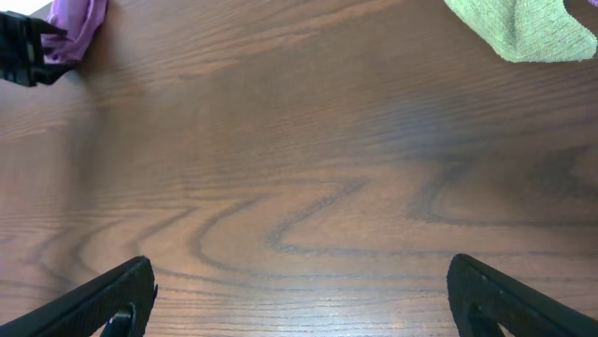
(1) If the gripper moves 30 centimeters in the direction it points, is it still short of the green cloth near column 533, row 33, or not? Reply YES or NO.
Solution: NO.
(2) How far laterally do the gripper fingers have to travel to be aligned with the green cloth near column 533, row 33, in centimeters? Roughly is fine. Number only. Use signs: + is right.
Solution: +18
(3) Using the camera on the wrist, should the hand be nudged up or down to point right at the green cloth near column 533, row 33?
Solution: up
